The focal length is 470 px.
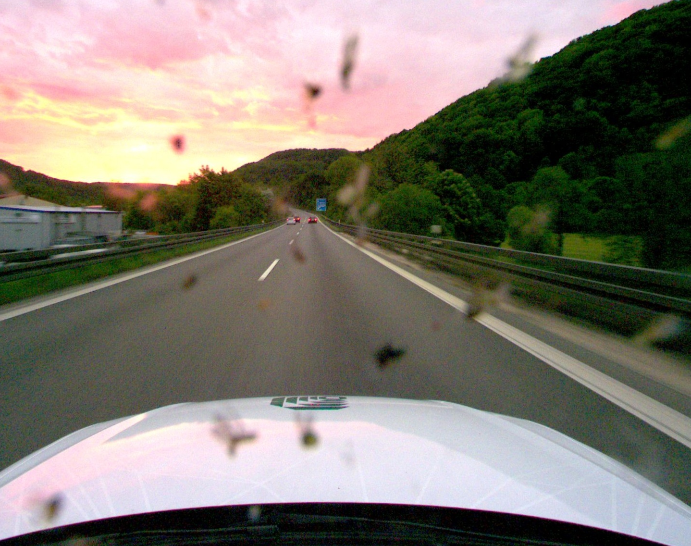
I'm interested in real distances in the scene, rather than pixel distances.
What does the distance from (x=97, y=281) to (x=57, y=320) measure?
4.93 m

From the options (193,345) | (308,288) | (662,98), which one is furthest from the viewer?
(662,98)

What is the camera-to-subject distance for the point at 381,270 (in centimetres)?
1430

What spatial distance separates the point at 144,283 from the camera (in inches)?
450

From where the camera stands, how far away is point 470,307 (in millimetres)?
8491

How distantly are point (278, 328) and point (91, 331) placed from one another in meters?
2.65

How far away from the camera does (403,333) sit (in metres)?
6.55

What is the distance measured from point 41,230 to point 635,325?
160ft

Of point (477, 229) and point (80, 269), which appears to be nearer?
point (80, 269)

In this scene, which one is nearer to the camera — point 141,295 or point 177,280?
point 141,295

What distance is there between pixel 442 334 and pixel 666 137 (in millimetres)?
57827

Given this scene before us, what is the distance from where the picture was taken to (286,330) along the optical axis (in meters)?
6.60

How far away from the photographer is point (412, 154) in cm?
7781

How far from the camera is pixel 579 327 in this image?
23.3 ft

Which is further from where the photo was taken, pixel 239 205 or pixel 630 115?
pixel 239 205

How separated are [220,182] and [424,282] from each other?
6307 centimetres

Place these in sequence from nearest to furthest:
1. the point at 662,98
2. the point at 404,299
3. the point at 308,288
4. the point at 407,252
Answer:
the point at 404,299, the point at 308,288, the point at 407,252, the point at 662,98

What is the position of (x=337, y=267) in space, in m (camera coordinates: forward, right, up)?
(15.17, -0.32, 0.20)

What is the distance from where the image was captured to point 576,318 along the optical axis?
783 centimetres

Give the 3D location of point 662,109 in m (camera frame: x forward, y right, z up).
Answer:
(47.24, 30.72, 15.91)

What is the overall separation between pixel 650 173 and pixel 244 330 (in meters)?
53.1

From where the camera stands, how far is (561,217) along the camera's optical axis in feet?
219

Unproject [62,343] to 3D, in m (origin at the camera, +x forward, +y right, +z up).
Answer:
(5.83, -3.67, -0.90)
